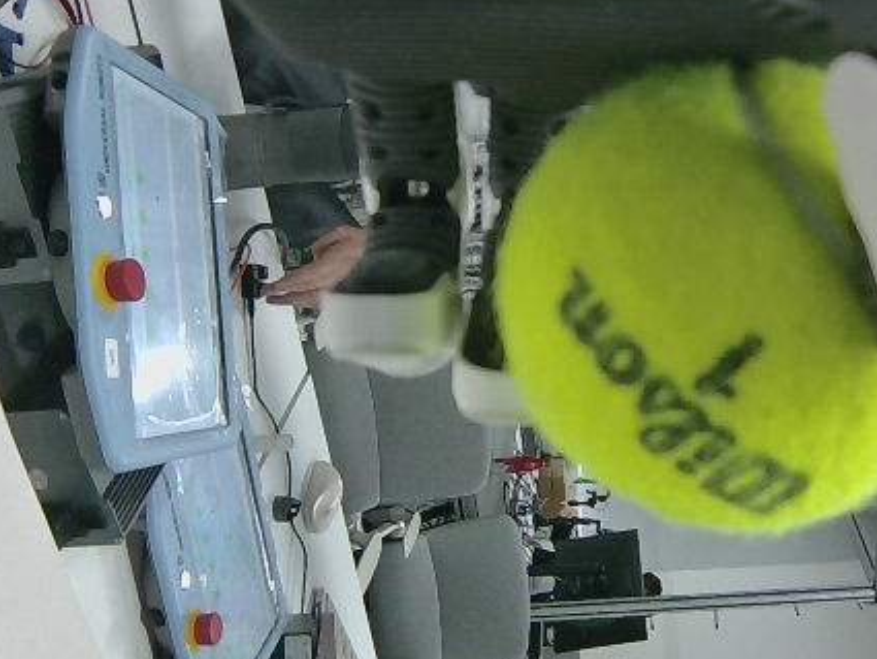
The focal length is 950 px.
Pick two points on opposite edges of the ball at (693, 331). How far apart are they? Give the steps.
True span ≈ 5.4 cm
Endpoints: (631, 81), (744, 534)
Apparent span = √((744 - 631)² + (534 - 81)²) = 467 px
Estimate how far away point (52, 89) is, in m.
0.614
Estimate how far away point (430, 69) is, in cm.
10.1
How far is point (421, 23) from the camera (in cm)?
9.3
